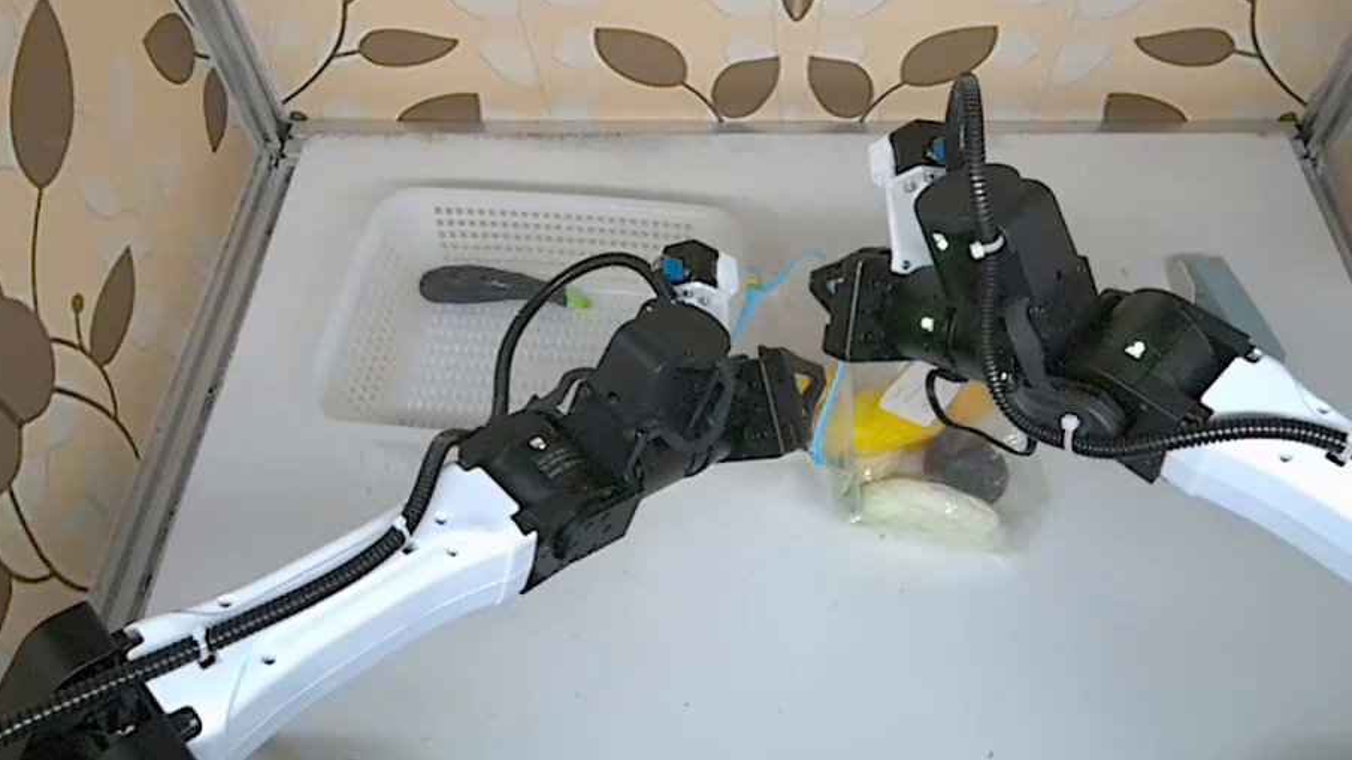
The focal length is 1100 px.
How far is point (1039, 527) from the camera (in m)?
0.900
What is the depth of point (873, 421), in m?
0.852
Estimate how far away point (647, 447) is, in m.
0.629
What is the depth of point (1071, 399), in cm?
52.8
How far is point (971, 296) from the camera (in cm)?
56.3
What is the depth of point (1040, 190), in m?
0.546
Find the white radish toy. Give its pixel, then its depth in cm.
(947, 515), 88.0 cm
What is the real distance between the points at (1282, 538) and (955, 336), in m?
0.184
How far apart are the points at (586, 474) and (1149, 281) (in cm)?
71.9
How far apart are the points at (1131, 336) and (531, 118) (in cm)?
85.9
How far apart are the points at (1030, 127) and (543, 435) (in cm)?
83.8
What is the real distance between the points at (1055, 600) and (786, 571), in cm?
22.2
